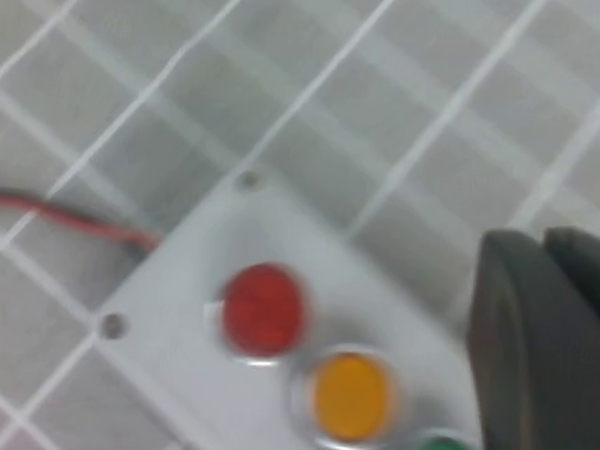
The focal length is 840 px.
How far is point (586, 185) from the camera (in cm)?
34.4
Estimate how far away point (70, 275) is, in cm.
31.5
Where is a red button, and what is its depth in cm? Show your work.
Location: (263, 307)
Edges: (263, 264), (263, 357)
Size in pixels = 357 - 264 = 93 px
True size ≈ 2.5 cm
Depth = focal length × true size / size in pixels = 840 × 2.5 / 93 = 22.6 cm
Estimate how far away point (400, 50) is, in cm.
35.6
